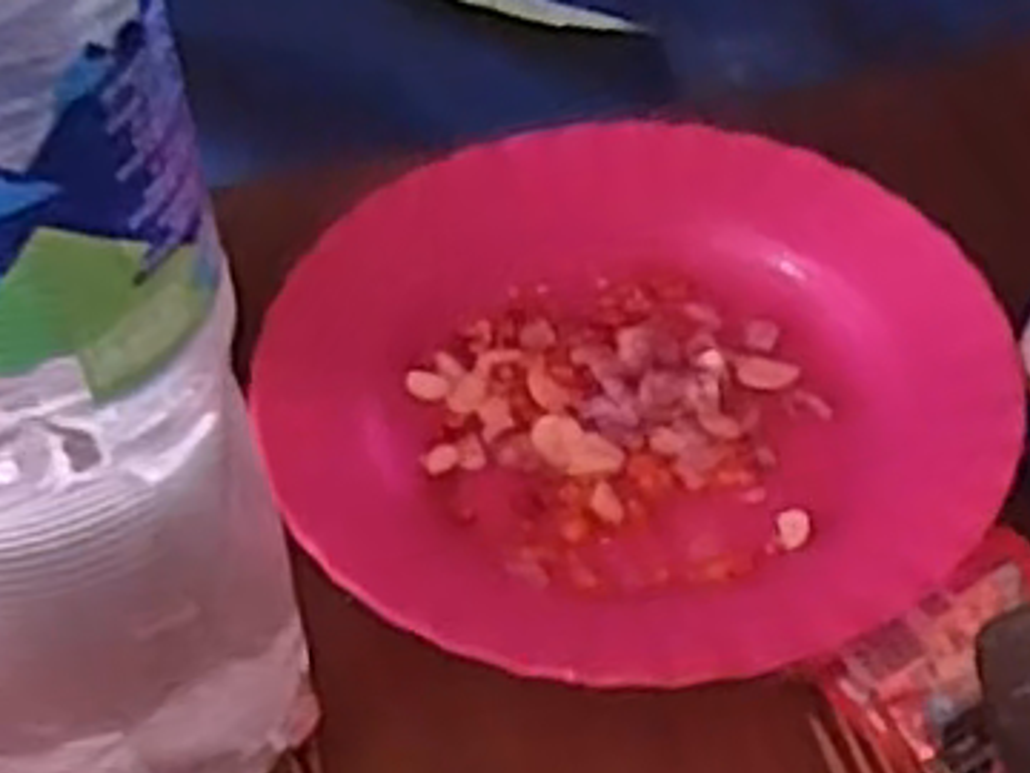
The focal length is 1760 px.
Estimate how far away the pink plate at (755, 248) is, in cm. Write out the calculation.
Endpoints: (250, 405), (1023, 405)
Real span ≈ 23.0 cm
Span in pixels = 1023 - 250 = 773 px
Distance = focal length · real span / span in pixels = 1760 · 23.0 / 773 = 52.4 cm
